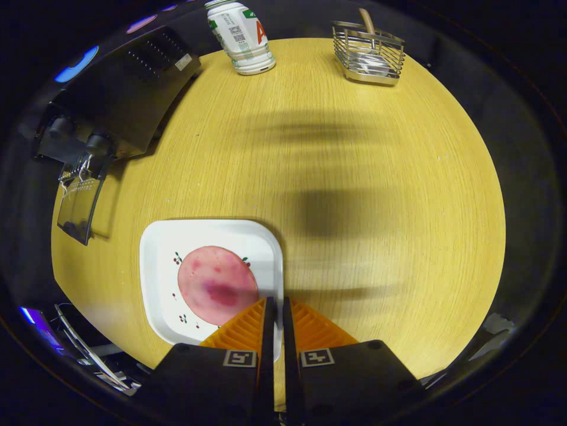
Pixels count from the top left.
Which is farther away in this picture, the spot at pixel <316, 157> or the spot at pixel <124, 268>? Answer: spot at pixel <124, 268>
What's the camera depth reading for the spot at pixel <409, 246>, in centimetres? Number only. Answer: 13.0
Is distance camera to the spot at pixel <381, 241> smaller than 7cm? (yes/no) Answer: no
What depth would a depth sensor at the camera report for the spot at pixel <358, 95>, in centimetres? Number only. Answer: 16.7
